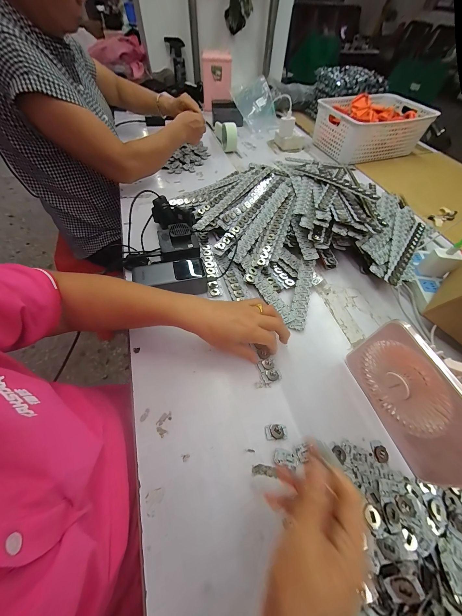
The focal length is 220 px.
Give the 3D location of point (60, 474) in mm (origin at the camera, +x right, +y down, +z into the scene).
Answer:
(-140, 136, 182)

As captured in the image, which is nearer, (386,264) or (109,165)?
(386,264)

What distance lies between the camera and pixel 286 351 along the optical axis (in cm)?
37.9

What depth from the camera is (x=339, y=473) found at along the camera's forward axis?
195 mm

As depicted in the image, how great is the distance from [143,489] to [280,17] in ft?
5.655

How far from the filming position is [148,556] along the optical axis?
0.782 ft

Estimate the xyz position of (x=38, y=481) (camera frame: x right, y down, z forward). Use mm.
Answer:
(-143, 129, 165)

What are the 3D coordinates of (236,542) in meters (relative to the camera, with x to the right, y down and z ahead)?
(0.006, 0.262, 0.249)

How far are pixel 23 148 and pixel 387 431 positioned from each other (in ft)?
3.146

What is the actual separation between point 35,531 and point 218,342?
22.9cm

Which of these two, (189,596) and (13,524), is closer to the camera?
(13,524)

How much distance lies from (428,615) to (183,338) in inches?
16.00

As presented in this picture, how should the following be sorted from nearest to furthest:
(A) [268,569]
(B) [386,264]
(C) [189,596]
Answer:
(A) [268,569] → (C) [189,596] → (B) [386,264]

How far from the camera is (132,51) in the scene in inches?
42.62

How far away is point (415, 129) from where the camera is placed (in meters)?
0.750

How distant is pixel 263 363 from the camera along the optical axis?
1.182 feet

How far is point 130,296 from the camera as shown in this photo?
0.309 m

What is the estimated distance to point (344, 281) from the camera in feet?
1.575

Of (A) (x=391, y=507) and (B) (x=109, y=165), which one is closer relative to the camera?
(A) (x=391, y=507)

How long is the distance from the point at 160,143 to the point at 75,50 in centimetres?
42.4

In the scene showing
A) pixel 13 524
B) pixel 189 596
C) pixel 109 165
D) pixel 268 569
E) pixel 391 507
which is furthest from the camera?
pixel 109 165

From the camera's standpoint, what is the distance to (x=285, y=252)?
0.487 meters

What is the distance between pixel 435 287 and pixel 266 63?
1415mm
